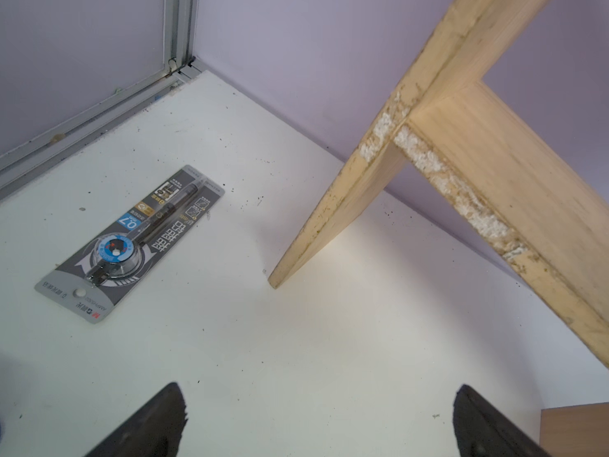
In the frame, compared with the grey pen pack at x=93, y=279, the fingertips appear lower.
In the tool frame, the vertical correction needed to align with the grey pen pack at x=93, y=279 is 0.048 m down.
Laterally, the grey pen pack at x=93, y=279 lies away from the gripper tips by 0.193 m to the left.
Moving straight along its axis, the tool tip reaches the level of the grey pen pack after 0.134 m.
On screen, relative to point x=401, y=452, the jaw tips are higher.
